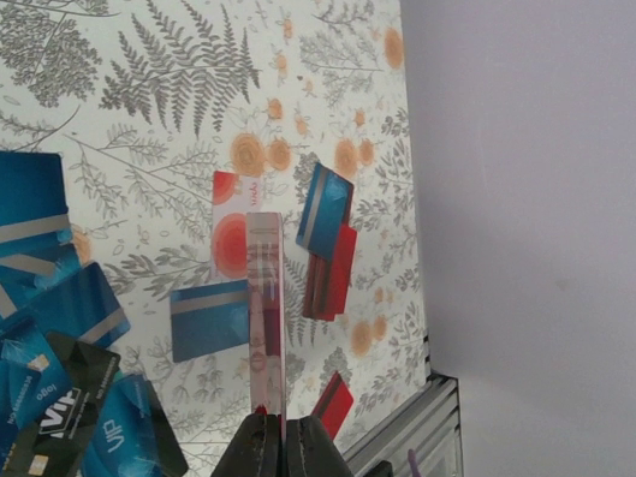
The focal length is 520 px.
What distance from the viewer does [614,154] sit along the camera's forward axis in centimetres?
60.7

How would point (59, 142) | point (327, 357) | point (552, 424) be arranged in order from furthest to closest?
1. point (552, 424)
2. point (327, 357)
3. point (59, 142)

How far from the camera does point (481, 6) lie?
2.166ft

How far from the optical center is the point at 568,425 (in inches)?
27.36

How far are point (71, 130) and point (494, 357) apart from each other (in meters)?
0.622

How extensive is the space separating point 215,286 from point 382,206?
0.269 meters

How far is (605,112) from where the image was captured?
0.605 m

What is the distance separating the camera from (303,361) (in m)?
0.495

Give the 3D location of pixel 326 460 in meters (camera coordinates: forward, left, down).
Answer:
(0.072, -0.001, 0.031)

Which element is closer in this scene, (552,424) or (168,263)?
(168,263)

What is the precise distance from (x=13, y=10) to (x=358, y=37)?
0.370 m

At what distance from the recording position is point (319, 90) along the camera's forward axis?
513 millimetres

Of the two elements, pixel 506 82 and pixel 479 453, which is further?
pixel 479 453

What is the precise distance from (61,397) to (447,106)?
58.4cm

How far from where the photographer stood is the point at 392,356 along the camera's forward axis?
0.637m

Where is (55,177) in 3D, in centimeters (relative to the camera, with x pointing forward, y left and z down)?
(30.0, 15.7, -3.7)

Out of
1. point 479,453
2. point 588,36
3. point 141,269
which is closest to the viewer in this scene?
point 141,269

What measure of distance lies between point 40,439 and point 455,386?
0.613 meters

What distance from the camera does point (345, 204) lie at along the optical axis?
54.7 cm

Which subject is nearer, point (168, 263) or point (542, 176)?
point (168, 263)

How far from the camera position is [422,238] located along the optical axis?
756 millimetres

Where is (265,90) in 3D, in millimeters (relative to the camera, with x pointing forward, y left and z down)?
(451, 47, -128)

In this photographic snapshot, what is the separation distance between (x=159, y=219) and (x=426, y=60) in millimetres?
486
